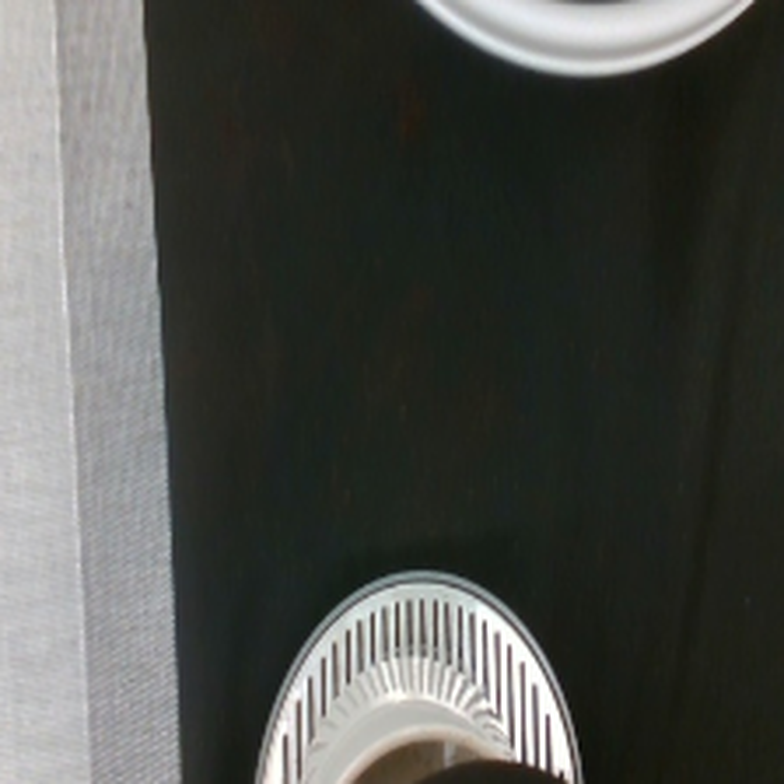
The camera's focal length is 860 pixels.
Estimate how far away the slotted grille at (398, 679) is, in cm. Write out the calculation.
True size ≈ 12.2 cm
Edges: (288, 679), (554, 679)
Size in pixels = 554 − 288 = 266 px
Depth = focal length × true size ÷ size in pixels = 860 × 12.2 ÷ 266 = 39.4 cm
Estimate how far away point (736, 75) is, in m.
0.434
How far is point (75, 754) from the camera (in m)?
0.404
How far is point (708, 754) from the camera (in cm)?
42.4
